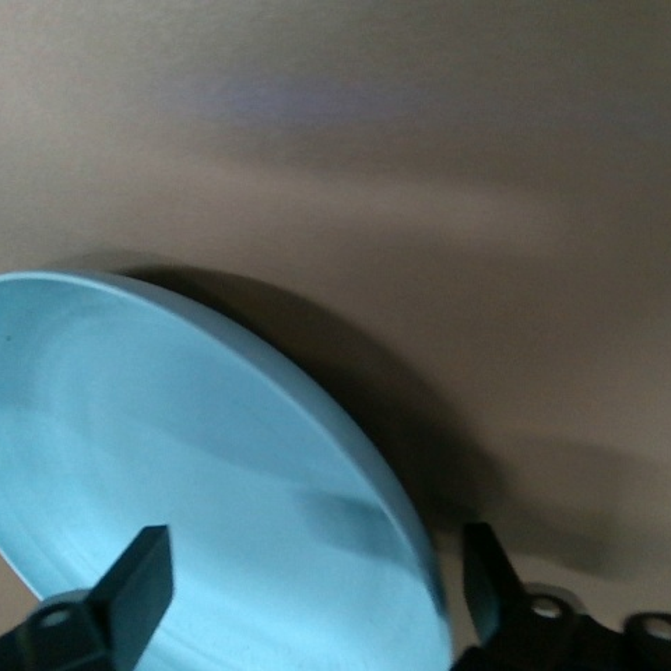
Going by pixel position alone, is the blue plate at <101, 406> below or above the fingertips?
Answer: Above.
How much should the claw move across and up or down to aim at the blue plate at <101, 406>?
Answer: 79 mm to the left / 32 mm up.
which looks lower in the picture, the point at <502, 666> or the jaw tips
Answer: The point at <502, 666>.
